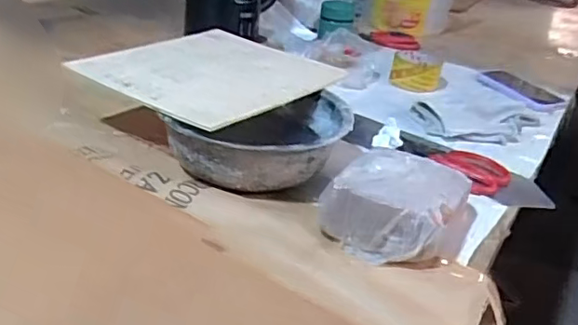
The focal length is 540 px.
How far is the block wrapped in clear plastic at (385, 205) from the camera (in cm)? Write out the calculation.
Edge pixels: (318, 201), (467, 201)
Physical size ≈ 15.1 cm
Size in the image = 467 − 318 = 149 px
Distance from the camera = focal length × physical size / size in the image = 540 × 15.1 / 149 = 54.7 cm
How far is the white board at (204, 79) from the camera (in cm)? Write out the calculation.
Edge pixels: (65, 63), (343, 76)
Physical size ≈ 35.5 cm
Size in the image = √((343 − 65)² + (76 − 63)²) = 278 px
Distance from the camera = focal length × physical size / size in the image = 540 × 35.5 / 278 = 69.0 cm
